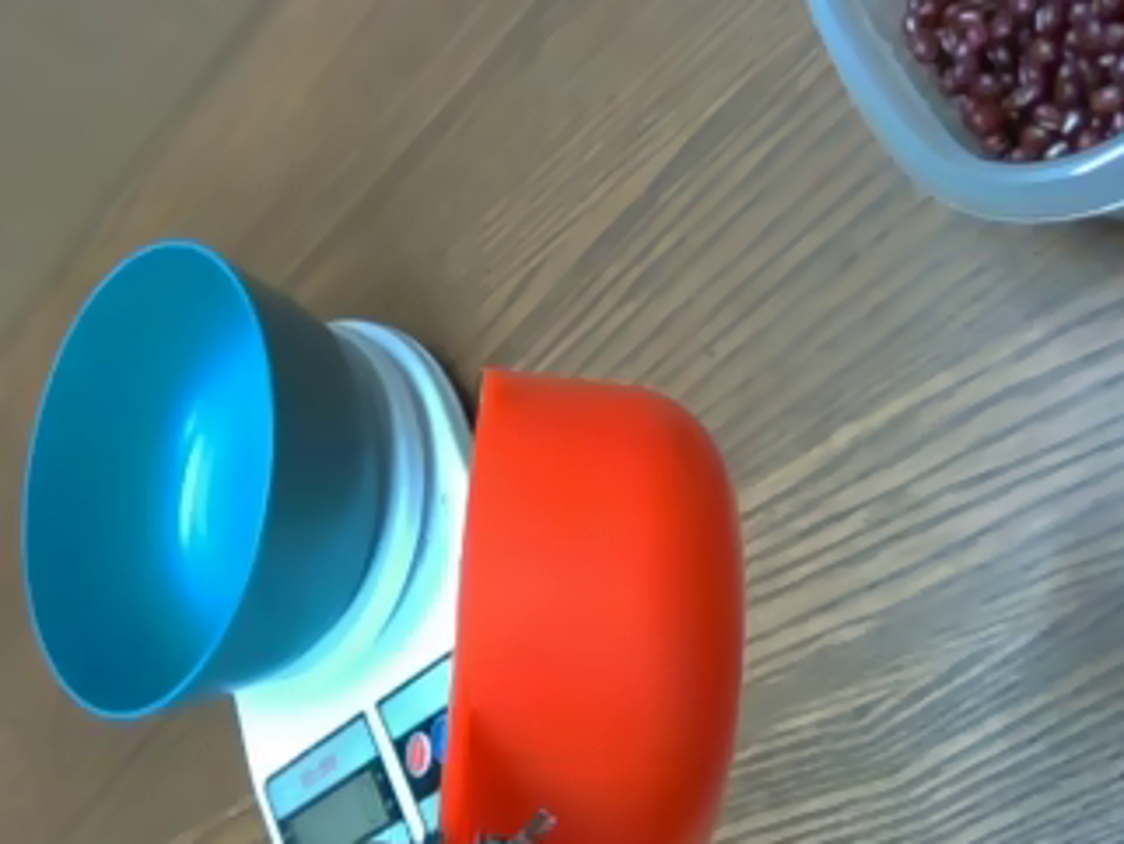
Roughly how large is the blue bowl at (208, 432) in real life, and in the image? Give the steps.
Physical span ≈ 15.1 cm
Opposite edges: (204, 250), (204, 695)
Apparent span = 695 - 250 = 445 px
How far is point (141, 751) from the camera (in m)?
0.556
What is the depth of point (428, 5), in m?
0.481
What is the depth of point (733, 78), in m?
0.368
